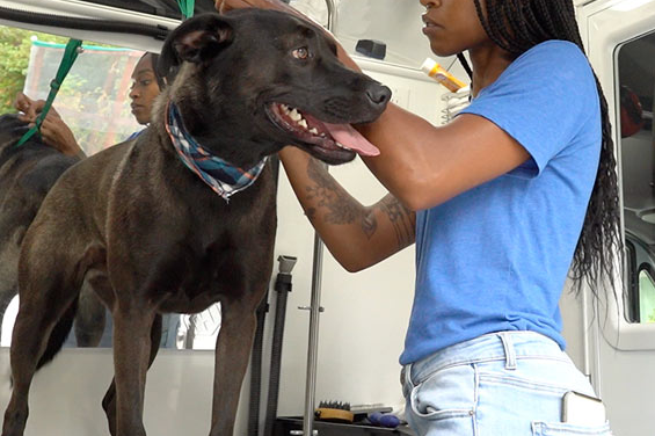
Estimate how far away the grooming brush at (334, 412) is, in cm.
253.9
